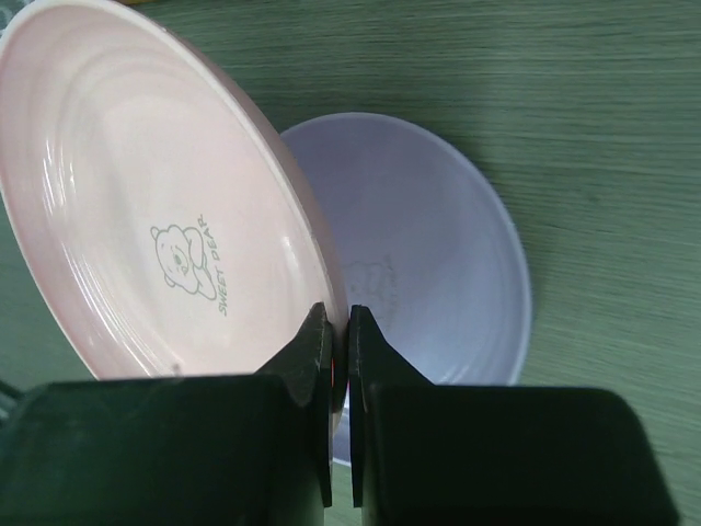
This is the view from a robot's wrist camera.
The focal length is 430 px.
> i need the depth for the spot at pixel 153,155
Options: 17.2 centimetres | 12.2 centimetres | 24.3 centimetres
17.2 centimetres
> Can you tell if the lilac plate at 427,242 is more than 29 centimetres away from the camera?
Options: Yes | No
No
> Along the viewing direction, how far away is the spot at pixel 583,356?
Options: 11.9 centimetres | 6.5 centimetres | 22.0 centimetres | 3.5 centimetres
22.0 centimetres
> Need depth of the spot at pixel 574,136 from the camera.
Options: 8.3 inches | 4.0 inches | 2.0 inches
8.3 inches
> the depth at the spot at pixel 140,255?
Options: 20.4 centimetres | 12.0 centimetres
20.4 centimetres
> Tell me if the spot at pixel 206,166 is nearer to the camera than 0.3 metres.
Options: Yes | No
Yes
